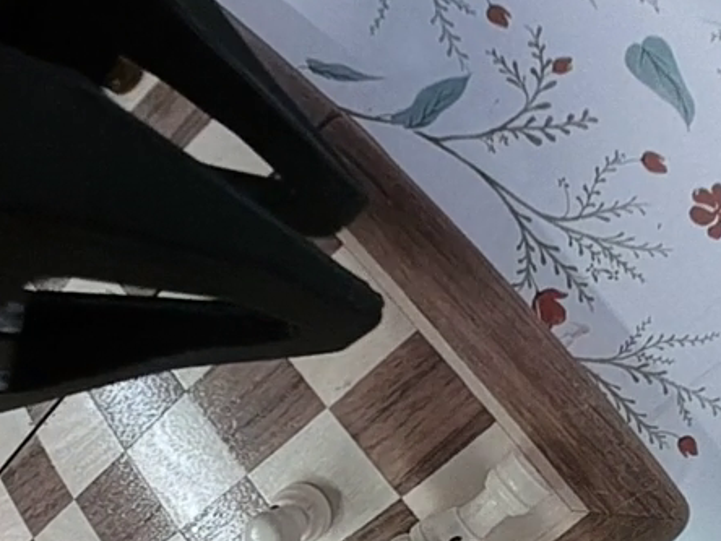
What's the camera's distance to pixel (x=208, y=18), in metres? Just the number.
0.09

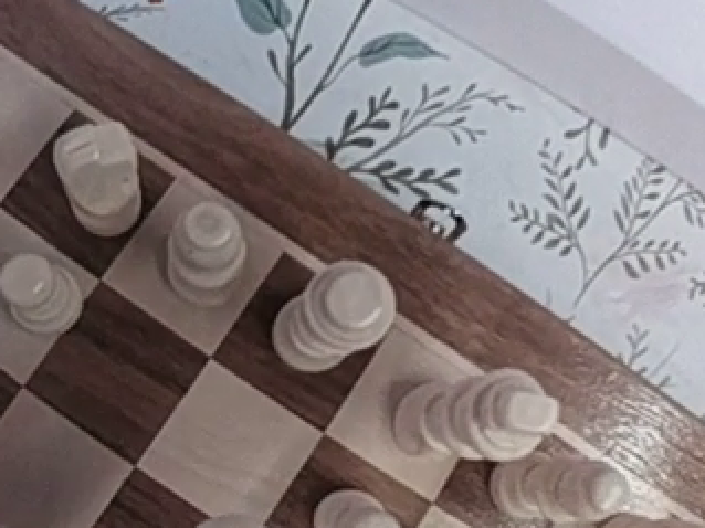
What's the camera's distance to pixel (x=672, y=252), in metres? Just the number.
0.23

